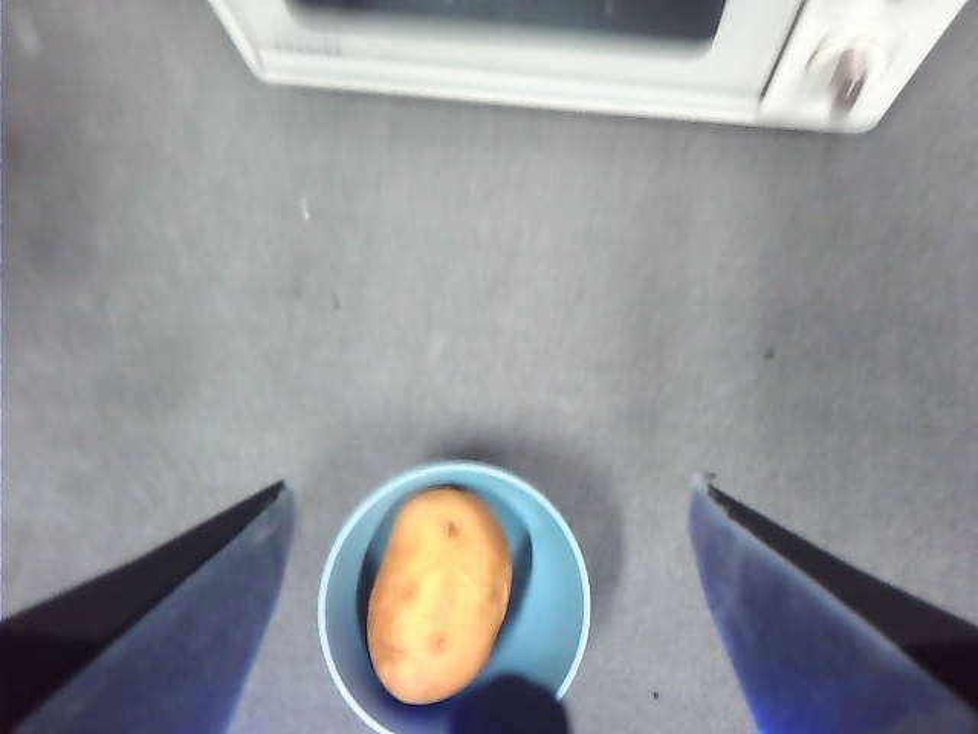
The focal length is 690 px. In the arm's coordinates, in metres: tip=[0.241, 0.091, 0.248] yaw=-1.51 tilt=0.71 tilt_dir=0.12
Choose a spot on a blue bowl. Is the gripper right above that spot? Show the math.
Blue bowl: pixel (555, 610)
Spot straight below the gripper: (520, 565)
Gap right in the picture ≈ 0.016 m
Gap up in the picture ≈ -0.021 m
Picture right, in the arm's axes = (cos(yaw), sin(yaw)) = (cos(-1.51), sin(-1.51)) = (0.061, -0.998)
Picture up, in the arm's axes = (-sin(yaw), cos(yaw)) = (0.998, 0.061)
Move = gap right × picture right + gap up × picture up = 0.016 × (0.061, -0.998) + (-0.021) × (0.998, 0.061) = (-0.020, -0.017) m
Goal = tip + move = (0.241, 0.091) + (-0.020, -0.017) = (0.221, 0.074) m
Length of the move = √((-0.020)² + (-0.017)²) = 0.026 m
Lined up (within 0.02 m)? 0.026 ≥ 0.02, so no
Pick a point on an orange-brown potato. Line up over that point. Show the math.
Orange-brown potato: pixel (442, 592)
Spot straight below the gripper: (520, 565)
Gap right in the picture ≈ -0.033 m
Gap up in the picture ≈ -0.014 m
Picture right, in the arm's axes = (cos(yaw), sin(yaw)) = (cos(-1.51), sin(-1.51)) = (0.061, -0.998)
Picture up, in the arm's axes = (-sin(yaw), cos(yaw)) = (0.998, 0.061)
Move = gap right × picture right + gap up × picture up = -0.033 × (0.061, -0.998) + (-0.014) × (0.998, 0.061) = (-0.016, 0.032) m
Goal = tip + move = (0.241, 0.091) + (-0.016, 0.032) = (0.225, 0.123) m
Length of the move = √((-0.016)² + 0.032²) = 0.036 m
Lined up already (within 0.02 m)? 0.036 ≥ 0.02, so no
